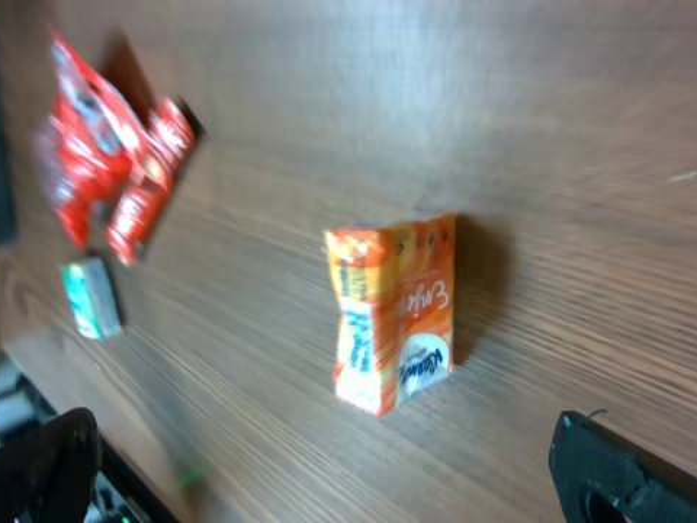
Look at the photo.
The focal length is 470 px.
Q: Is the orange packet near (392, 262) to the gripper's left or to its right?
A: To grasp the orange packet, the jaws have to slide right.
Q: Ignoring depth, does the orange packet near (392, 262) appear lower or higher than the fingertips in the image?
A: In the image, the orange packet near (392, 262) appears higher than the fingertips.
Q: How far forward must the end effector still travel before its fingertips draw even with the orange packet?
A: The forward offset of the orange packet from the gripper's fingertips along the gripper's axis is 82 millimeters.
